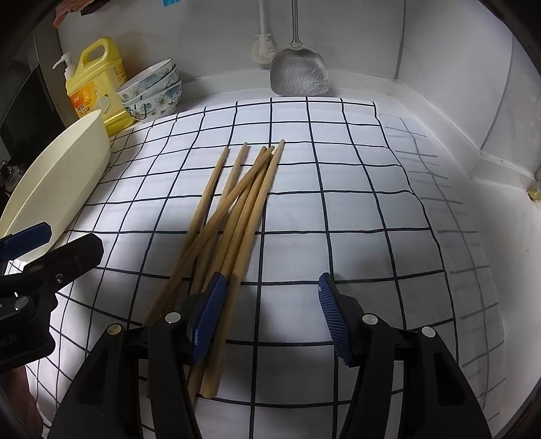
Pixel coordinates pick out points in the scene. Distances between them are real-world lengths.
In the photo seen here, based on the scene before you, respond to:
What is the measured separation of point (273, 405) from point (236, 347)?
0.138 ft

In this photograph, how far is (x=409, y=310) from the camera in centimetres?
10.9

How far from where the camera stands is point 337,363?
9.9 cm

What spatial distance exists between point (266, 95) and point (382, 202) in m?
0.28

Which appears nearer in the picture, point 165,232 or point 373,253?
point 373,253

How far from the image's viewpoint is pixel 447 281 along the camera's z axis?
115mm

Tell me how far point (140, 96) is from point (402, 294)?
1.353 feet

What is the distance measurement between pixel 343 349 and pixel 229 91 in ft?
1.44

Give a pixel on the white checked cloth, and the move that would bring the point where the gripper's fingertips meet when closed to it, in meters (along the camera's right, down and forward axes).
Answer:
(355, 209), offset (0.066, -0.053, 0.029)

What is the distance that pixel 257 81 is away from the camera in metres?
0.33

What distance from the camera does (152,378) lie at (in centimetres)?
4.3

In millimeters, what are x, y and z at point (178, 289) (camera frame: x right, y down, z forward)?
(-64, 40, 128)

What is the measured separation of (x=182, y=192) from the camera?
0.597ft

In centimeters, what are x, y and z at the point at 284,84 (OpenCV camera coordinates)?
(2.0, -23.1, 26.9)

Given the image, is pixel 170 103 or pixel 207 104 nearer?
pixel 170 103

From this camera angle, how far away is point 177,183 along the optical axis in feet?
0.63

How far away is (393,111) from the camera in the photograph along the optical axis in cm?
27.8

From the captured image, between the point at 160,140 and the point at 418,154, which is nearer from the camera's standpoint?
the point at 418,154
